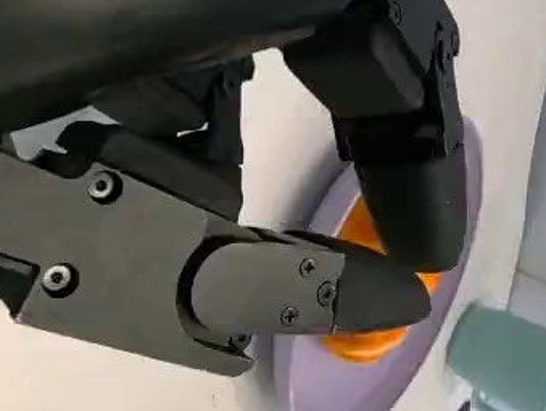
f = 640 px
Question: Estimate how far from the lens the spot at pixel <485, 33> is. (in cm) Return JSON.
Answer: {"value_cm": 38.6}

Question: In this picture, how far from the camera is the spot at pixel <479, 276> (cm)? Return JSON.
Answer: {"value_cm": 55.3}

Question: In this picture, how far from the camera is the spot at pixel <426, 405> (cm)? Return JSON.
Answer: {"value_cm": 55.2}

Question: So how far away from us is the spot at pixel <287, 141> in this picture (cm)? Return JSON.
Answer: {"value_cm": 26.6}

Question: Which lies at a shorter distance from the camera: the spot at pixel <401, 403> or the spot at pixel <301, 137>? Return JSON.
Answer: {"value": "spot at pixel <301, 137>"}

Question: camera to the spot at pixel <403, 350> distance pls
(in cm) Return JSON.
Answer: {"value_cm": 42.2}

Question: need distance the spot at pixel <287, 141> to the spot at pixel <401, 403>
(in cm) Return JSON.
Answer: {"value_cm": 30.7}

